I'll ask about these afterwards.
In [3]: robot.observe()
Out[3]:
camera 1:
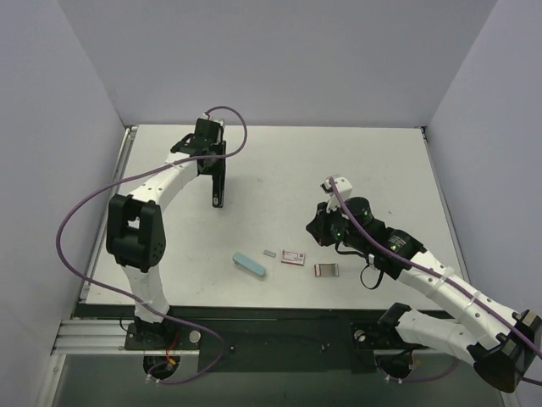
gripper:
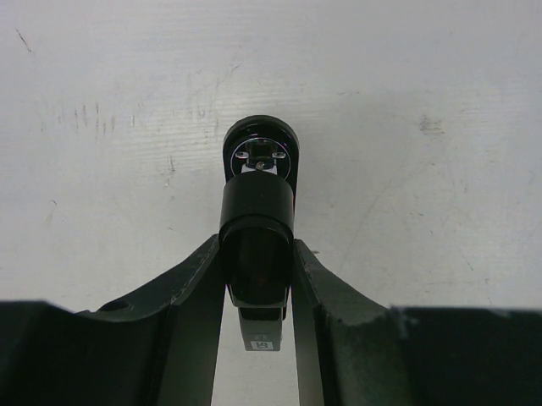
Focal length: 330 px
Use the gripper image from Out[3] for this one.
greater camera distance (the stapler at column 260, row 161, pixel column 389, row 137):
pixel column 389, row 137
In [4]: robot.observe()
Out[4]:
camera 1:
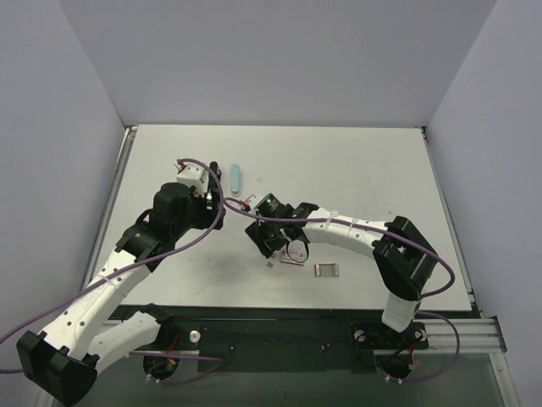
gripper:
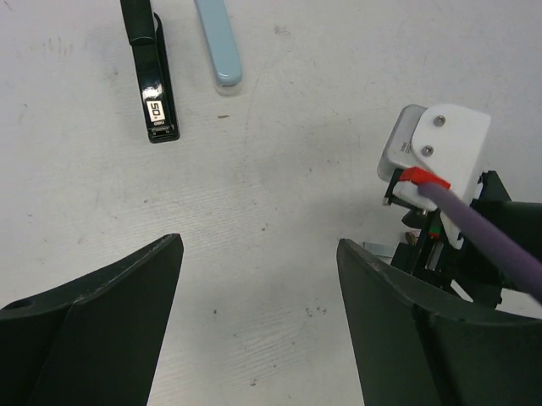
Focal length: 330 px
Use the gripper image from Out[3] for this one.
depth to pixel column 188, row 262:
108 mm
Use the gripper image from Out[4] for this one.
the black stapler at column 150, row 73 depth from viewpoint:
322 mm
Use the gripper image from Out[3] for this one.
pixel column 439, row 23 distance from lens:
229 mm
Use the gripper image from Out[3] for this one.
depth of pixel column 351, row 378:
51 mm
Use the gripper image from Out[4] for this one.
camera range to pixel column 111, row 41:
362 mm
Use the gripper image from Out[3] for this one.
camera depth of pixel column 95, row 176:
251 mm
